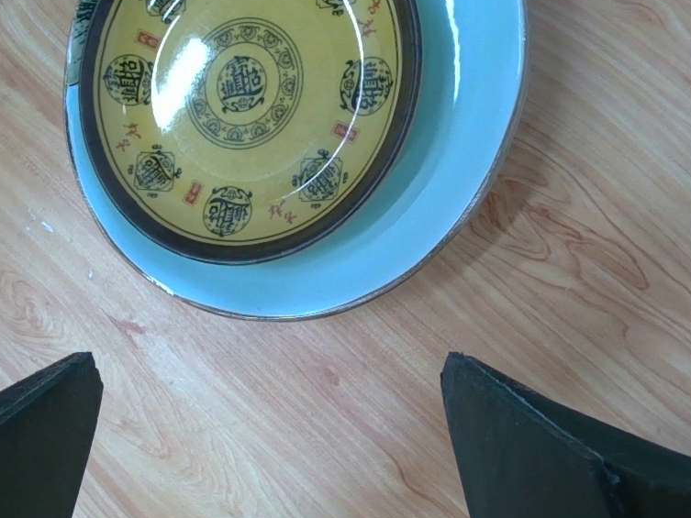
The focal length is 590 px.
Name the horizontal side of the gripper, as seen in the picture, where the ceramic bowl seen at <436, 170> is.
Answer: right
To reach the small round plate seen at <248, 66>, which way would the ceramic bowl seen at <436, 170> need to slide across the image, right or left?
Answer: left
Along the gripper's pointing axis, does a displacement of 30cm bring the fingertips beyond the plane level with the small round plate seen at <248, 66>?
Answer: yep
